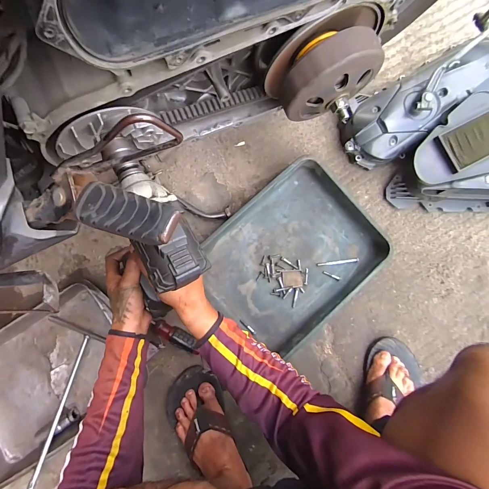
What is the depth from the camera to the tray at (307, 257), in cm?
57.0
